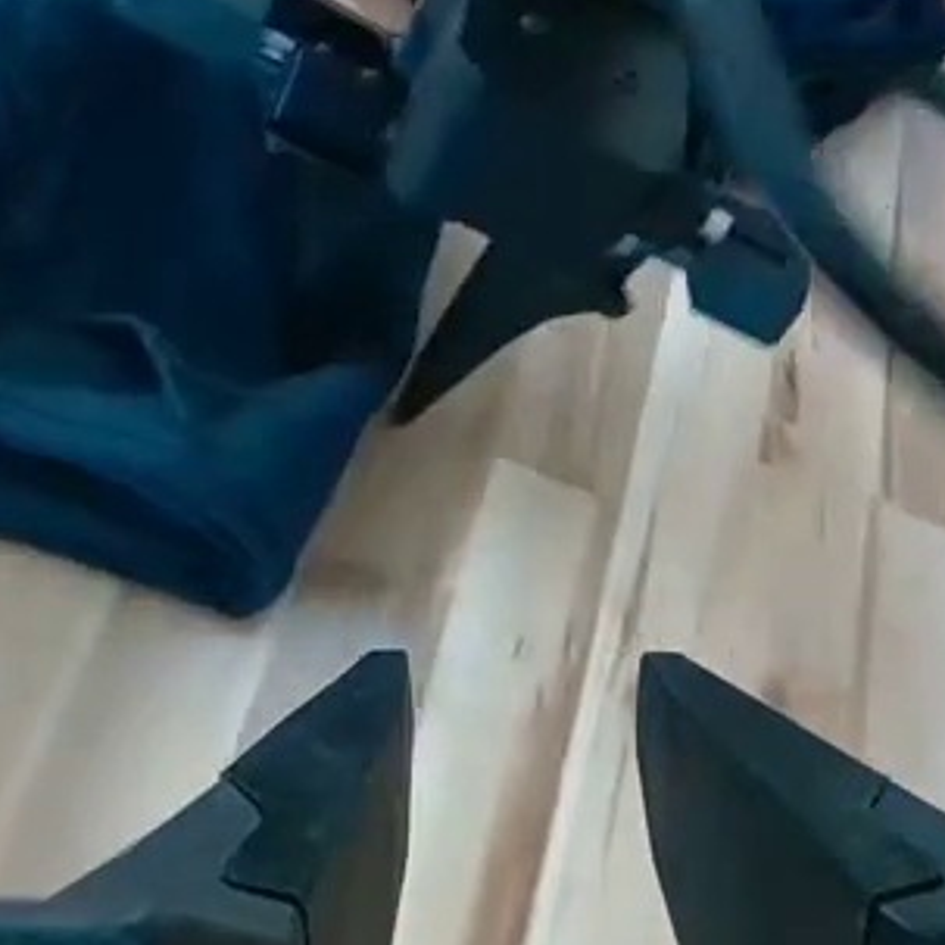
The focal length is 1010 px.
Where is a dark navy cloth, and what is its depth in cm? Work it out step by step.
Position in the image: (101, 375)
Endpoints: (0, 534), (150, 38)
Size in pixels = √((150 - 0)² + (534 - 38)²) = 518 px
Actual size ≈ 12.6 cm
Depth = focal length · actual size / size in pixels = 1010 · 12.6 / 518 = 24.6 cm
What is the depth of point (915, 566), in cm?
34.6
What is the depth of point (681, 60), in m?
0.208
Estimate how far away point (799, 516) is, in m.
0.340
